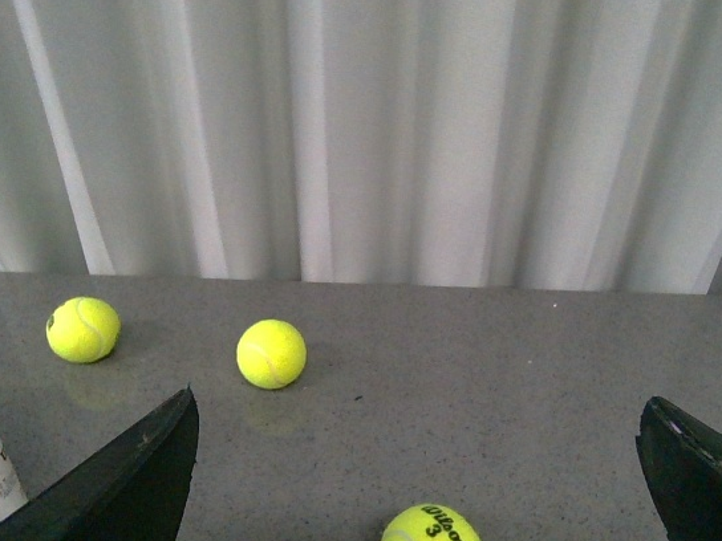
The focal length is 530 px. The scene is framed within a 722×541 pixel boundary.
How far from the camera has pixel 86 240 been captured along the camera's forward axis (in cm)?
69.7

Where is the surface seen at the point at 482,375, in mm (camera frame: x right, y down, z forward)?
(126, 109, 541)

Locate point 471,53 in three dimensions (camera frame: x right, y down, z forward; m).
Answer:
(0.119, -0.233, 0.574)

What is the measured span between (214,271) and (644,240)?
0.586 metres

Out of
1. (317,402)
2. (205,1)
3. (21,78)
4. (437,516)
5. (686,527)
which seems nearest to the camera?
(686,527)

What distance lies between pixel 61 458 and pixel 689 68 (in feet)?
2.464

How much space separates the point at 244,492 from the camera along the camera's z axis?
412 mm

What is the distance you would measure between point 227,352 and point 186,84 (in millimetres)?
297

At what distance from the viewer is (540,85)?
610mm

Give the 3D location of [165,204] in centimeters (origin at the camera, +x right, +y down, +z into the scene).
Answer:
(-25.7, -8.6, 69.8)

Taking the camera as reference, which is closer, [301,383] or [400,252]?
[301,383]

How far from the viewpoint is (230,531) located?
1.250 feet

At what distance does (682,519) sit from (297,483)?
374mm

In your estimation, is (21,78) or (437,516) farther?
(21,78)

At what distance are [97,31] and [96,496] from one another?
0.635 metres

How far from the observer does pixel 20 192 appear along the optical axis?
2.253 feet

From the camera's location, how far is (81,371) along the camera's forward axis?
0.544 m

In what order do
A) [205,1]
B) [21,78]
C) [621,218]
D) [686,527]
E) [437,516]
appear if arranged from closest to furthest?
1. [686,527]
2. [437,516]
3. [205,1]
4. [21,78]
5. [621,218]

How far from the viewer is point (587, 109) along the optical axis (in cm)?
60.9

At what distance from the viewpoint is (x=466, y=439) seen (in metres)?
0.463

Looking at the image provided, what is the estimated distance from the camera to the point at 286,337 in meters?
0.501

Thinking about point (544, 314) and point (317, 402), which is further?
point (544, 314)

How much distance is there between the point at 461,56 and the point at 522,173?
6.65 inches
